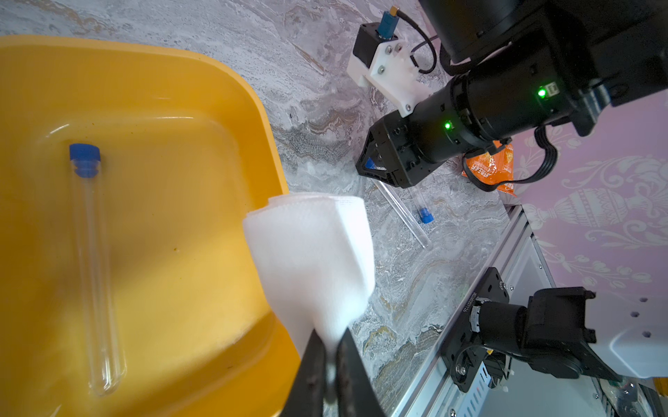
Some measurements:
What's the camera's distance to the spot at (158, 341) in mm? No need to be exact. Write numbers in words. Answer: one hundred seventy-six millimetres
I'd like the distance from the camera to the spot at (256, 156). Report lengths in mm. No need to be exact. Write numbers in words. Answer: two hundred six millimetres
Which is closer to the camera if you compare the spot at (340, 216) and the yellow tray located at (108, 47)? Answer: the spot at (340, 216)
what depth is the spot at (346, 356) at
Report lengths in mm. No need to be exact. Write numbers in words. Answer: seventy-six millimetres
